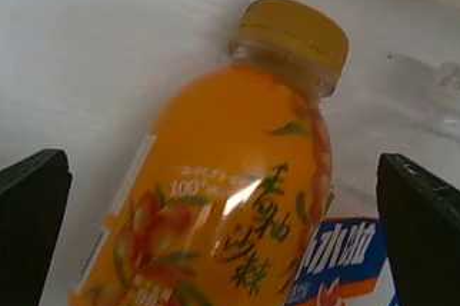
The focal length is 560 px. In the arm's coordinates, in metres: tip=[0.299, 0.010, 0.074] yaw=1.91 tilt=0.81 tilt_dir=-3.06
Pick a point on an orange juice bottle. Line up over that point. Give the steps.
Orange juice bottle: at (219, 208)
Where the gripper would land: (212, 159)
Error right in the image ~ 0.001 m
Error up in the image ~ -0.013 m
Image right, in the arm's axes = (cos(yaw), sin(yaw)) = (cos(1.91), sin(1.91)) = (-0.333, 0.943)
Image up, in the arm's axes = (-sin(yaw), cos(yaw)) = (-0.943, -0.333)
Move = error right * image right + error up * image up = 0.001 * (-0.333, 0.943) + (-0.013) * (-0.943, -0.333) = (0.012, 0.005) m
New position = tip + move = (0.299, 0.010) + (0.012, 0.005) = (0.311, 0.015) m
Distance to move = sqrt(0.012**2 + 0.005**2) = 0.013 m
Lined up before moving (within 0.02 m)? 0.013 < 0.02, so yes
